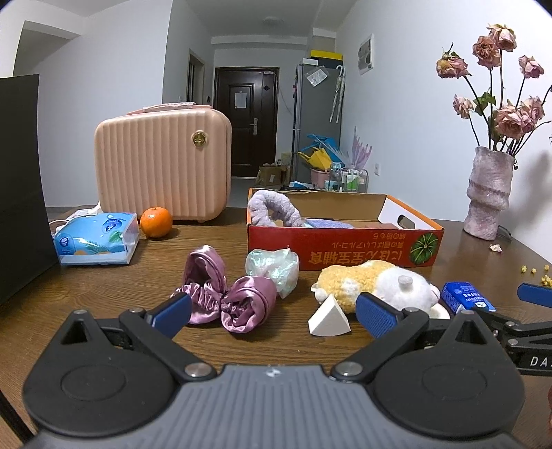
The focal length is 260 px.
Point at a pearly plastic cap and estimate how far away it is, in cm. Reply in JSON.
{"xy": [273, 266], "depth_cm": 28.8}
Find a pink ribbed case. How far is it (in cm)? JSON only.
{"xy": [162, 162], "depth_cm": 45.9}
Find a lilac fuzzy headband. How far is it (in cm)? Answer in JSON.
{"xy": [273, 209], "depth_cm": 35.3}
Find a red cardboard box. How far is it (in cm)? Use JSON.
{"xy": [341, 247], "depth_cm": 35.6}
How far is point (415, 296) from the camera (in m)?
0.200
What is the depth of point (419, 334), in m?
0.078
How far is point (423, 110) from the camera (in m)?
1.117
